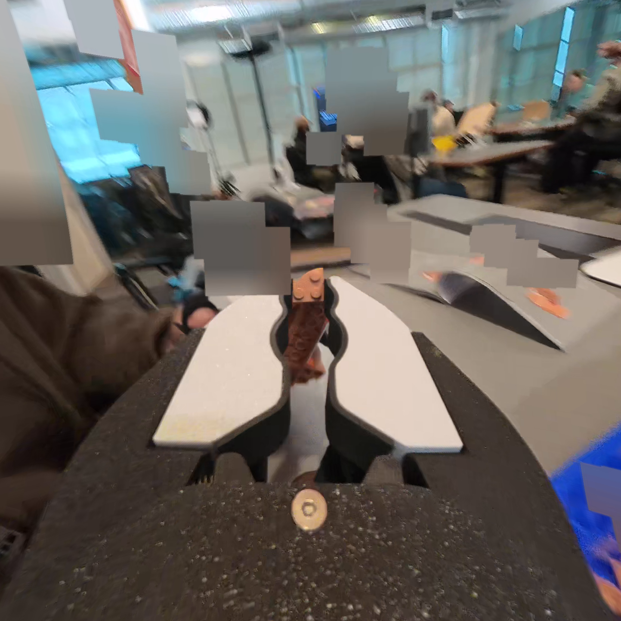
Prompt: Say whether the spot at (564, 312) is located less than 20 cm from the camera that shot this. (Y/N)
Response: N

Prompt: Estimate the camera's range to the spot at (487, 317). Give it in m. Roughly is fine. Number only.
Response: 0.36

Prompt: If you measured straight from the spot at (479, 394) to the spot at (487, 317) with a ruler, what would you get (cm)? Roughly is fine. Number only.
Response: 33

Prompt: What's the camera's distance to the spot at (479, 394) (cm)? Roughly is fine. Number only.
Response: 8

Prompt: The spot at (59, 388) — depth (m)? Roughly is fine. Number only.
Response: 0.31

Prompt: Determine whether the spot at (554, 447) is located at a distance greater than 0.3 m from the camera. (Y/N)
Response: N

